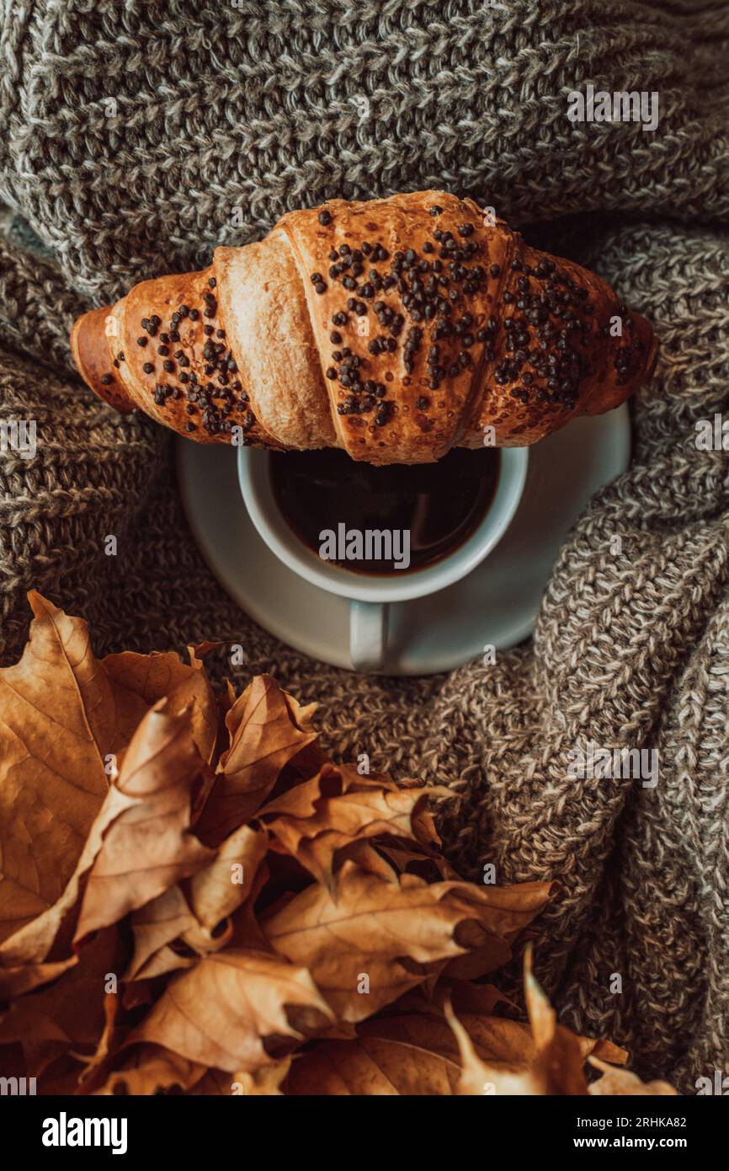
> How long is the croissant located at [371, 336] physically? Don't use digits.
sixteen centimetres
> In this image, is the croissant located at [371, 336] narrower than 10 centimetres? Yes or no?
yes
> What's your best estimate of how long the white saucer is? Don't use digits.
fourteen centimetres
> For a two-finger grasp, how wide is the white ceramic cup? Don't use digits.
eight centimetres
